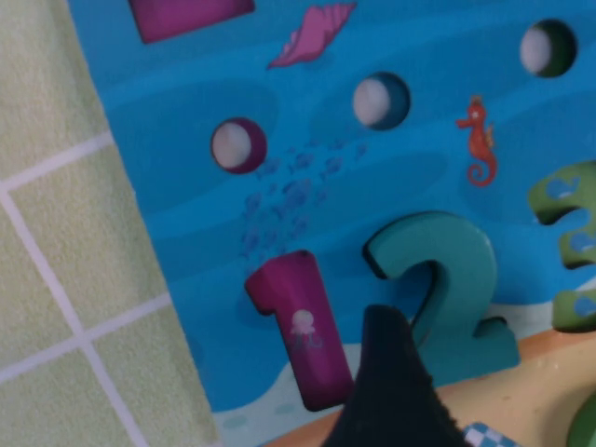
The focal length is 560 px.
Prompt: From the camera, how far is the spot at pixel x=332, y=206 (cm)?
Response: Looks like 13.2 centimetres.

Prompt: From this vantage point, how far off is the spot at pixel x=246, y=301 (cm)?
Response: Depth: 13.4 centimetres.

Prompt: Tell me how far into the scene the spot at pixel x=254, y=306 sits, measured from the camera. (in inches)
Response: It's about 5.3 inches away.

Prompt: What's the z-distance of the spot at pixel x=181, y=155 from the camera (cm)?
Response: About 12.9 centimetres.

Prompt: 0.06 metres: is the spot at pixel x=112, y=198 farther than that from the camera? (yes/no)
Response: yes

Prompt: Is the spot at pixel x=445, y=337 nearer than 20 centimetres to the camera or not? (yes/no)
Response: yes

